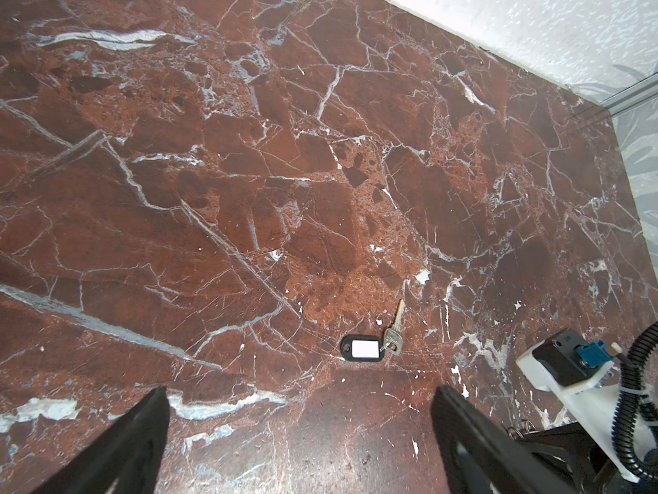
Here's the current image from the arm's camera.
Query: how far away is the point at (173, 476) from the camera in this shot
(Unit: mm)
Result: approx. 185 mm
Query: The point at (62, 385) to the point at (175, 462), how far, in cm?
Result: approx. 9.2 cm
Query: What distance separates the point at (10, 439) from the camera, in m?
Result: approx. 0.151 m
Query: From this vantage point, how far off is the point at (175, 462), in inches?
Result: approx. 7.4 in
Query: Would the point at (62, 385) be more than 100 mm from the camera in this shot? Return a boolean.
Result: true
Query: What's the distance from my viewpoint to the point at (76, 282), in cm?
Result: approx. 18.1 cm
